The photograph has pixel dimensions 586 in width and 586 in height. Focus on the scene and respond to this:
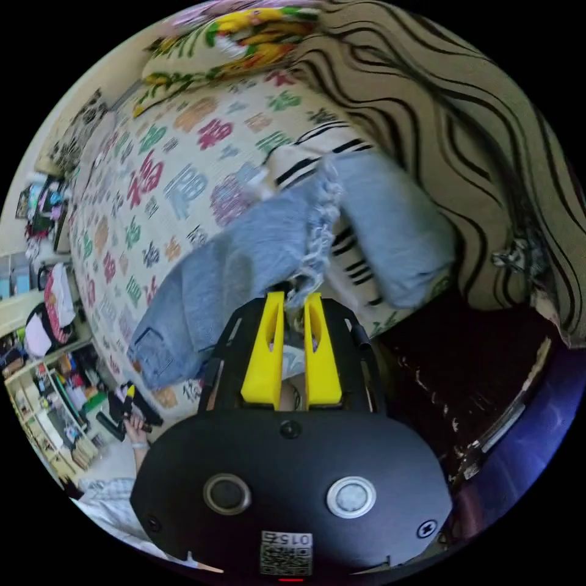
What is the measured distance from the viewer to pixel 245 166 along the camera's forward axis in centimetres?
33.0

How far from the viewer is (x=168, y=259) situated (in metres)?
0.382

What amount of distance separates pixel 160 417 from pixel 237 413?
905 millimetres

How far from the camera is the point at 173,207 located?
14.06 inches

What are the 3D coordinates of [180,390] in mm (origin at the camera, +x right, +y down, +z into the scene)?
(-391, 322, 465)

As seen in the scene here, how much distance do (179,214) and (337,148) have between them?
1.314ft

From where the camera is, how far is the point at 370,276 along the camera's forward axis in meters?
0.266

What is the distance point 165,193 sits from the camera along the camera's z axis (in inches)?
13.85

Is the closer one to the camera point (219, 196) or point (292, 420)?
point (292, 420)

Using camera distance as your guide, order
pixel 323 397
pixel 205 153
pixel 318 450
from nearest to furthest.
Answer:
pixel 318 450
pixel 323 397
pixel 205 153

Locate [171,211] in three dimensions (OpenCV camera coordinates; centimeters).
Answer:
(-32.9, -22.9, 35.9)

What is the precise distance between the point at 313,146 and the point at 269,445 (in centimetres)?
33.6

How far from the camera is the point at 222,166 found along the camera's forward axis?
332mm

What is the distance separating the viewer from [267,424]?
0.147 ft

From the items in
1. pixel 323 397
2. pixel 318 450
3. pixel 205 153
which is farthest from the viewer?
pixel 205 153

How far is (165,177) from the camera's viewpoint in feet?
1.129

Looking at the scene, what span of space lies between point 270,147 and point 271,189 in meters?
0.200

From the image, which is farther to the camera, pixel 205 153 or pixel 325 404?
pixel 205 153

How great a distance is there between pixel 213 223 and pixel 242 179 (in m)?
0.124

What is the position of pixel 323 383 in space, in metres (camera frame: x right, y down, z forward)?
(0.012, 0.034, 0.063)

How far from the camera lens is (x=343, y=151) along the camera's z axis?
217 mm

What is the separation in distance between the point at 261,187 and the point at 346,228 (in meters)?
0.159

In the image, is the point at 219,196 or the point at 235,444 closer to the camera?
the point at 235,444
